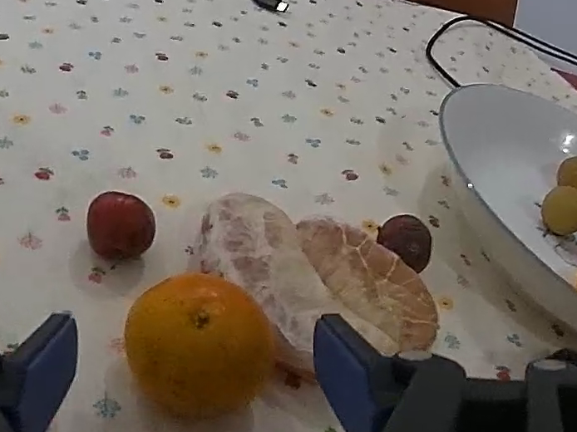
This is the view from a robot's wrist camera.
Input: Which side of centre, left or right, is the only one the large orange at x=199, y=357 is absent from?
Output: right
Input: An arrow in the image starts at the dark red fruit at x=406, y=241 and ends at the large orange at x=199, y=357. Ignoring vertical movement, which way does it point, left or right?
Output: left
Input: With fake shallow focus locked on the nearest part of the scene, which of the large orange at x=199, y=357 or the dark red fruit at x=406, y=241 would look softer?
Output: the dark red fruit
Input: If this photo were rotated 90 degrees clockwise, would the dark red fruit at x=406, y=241 end up nearer the top or bottom?
Output: bottom
Input: After exchanging the positions of the large orange at x=199, y=357 and the dark red fruit at x=406, y=241, would the camera see the dark red fruit at x=406, y=241 as the nearer of the two?
Output: yes
